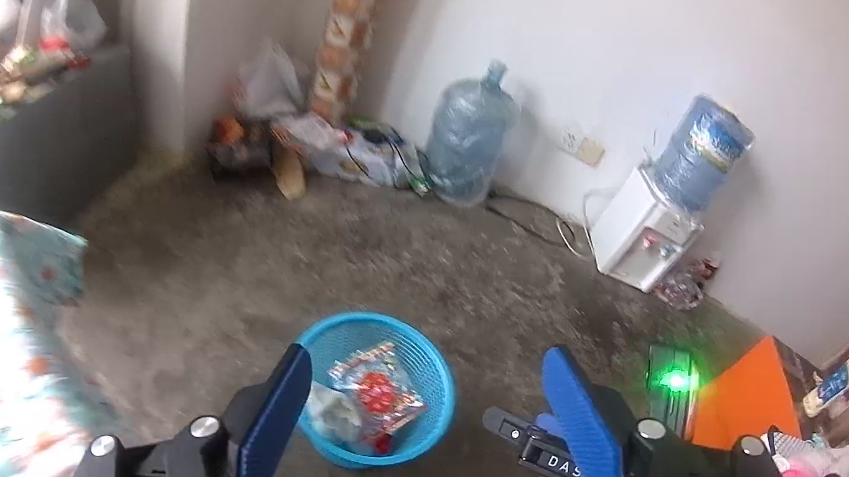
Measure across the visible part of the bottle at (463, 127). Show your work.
Actual span ~ 24.2 cm
Endpoints: (434, 116), (503, 143)
Apparent span = sqrt((503 - 434)**2 + (143 - 116)**2) = 74 px
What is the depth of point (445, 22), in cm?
114.8
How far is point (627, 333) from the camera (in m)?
1.133
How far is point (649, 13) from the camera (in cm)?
93.2
